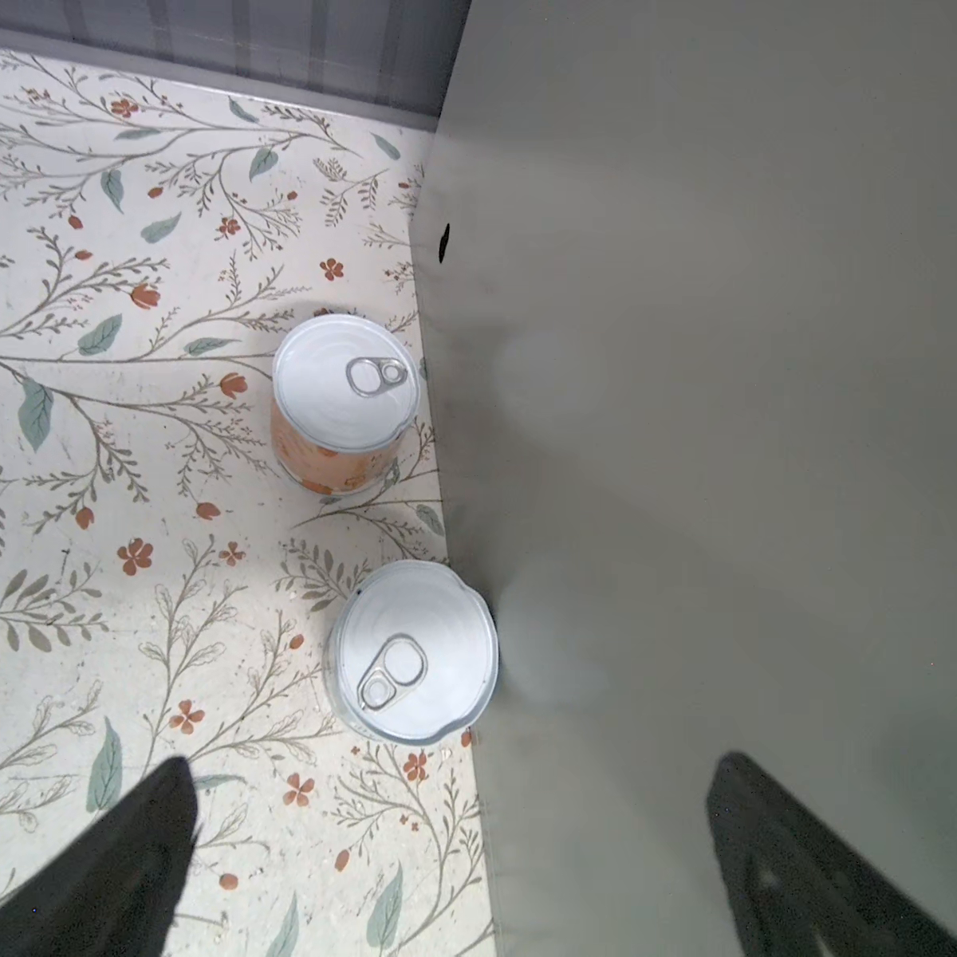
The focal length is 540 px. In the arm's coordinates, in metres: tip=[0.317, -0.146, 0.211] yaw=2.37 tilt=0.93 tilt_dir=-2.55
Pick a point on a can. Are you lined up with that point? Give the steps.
Can: pixel (343, 370)
Where the gripper would land if it went straight down: (337, 765)
Error right in the picture ≈ -0.018 m
Error up in the picture ≈ 0.172 m
Picture right, in the arm's axes = (cos(yaw), sin(yaw)) = (cos(2.37), sin(2.37)) = (-0.717, 0.697)
Picture up, in the arm's axes = (-sin(yaw), cos(yaw)) = (-0.697, -0.717)
Move = error right × picture right + error up × picture up = -0.018 × (-0.717, 0.697) + 0.172 × (-0.697, -0.717) = (-0.107, -0.136) m
Goal = tip + move = (0.317, -0.146) + (-0.107, -0.136) = (0.210, -0.282) m
Distance to move = √((-0.107)² + (-0.136)²) = 0.173 m
Lined up (within 0.02 m)? 0.173 ≥ 0.02, so no
